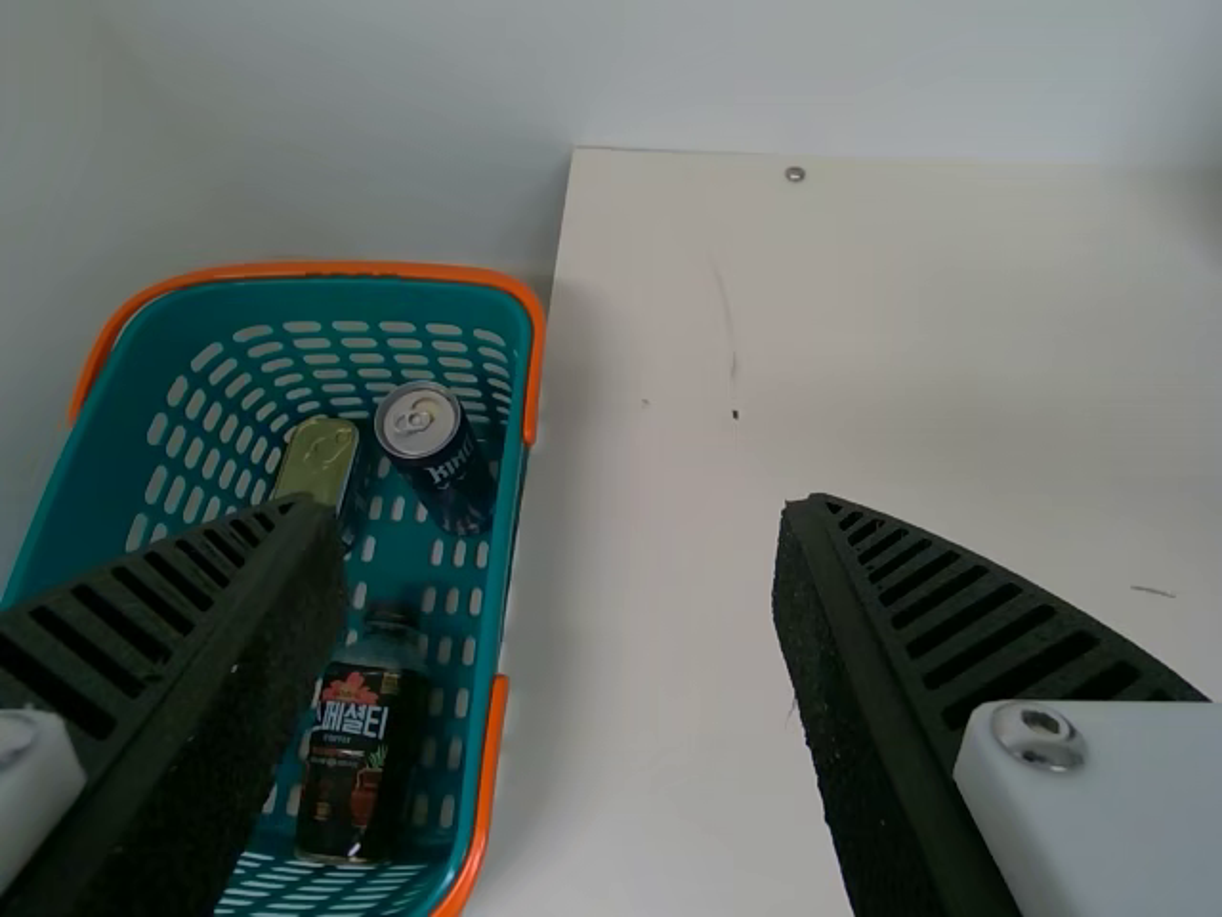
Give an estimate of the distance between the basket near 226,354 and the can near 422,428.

Around 17.6 cm.

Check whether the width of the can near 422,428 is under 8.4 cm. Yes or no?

Yes.

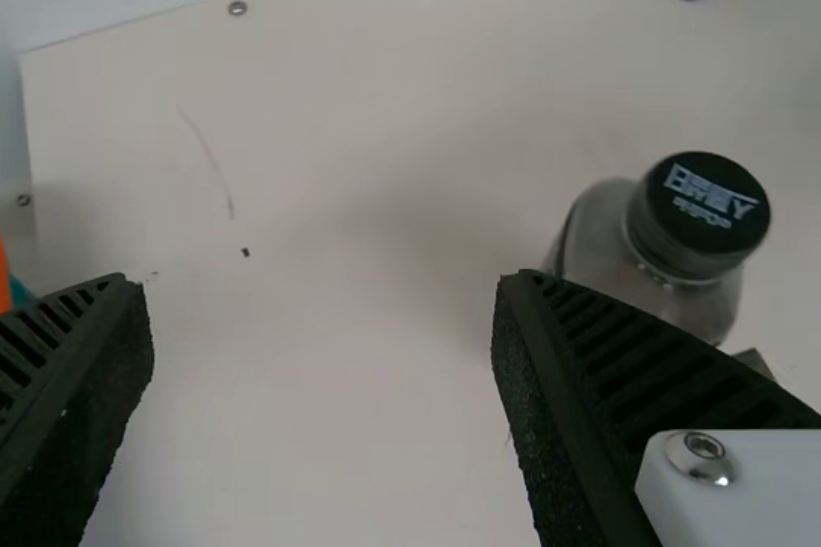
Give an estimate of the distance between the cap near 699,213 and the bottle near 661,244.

Around 1.5 cm.

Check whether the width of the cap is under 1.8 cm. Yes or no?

No.

